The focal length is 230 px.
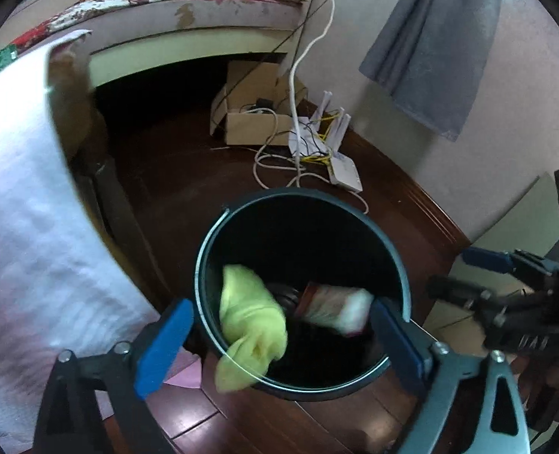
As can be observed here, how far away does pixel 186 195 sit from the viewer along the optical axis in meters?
0.56

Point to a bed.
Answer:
(195, 17)

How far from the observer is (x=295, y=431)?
30.9cm

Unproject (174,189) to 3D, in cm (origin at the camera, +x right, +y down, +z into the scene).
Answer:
(-27.8, -10.2, 56.6)

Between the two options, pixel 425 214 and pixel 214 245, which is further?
pixel 425 214

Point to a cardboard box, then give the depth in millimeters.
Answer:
(256, 124), 653 millimeters

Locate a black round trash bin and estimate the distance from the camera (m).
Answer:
[394, 257], 0.267 m

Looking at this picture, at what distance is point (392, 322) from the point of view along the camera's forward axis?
0.09 meters

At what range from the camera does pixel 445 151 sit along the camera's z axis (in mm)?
554

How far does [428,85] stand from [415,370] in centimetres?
54.8

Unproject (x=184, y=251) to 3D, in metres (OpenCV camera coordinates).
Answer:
(-0.207, 0.052, 0.478)

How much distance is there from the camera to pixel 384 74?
46.2 cm

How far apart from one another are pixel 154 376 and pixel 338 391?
165 millimetres

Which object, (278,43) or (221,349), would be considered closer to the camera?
(221,349)

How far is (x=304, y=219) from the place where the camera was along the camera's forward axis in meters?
0.33

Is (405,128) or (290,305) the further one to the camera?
(405,128)

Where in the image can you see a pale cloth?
[23,203]

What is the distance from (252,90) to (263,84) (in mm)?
53

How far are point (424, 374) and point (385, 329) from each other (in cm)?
3.6

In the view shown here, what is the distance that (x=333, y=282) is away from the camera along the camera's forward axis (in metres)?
0.39

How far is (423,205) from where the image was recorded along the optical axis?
26.97 inches

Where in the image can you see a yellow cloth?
(254,314)
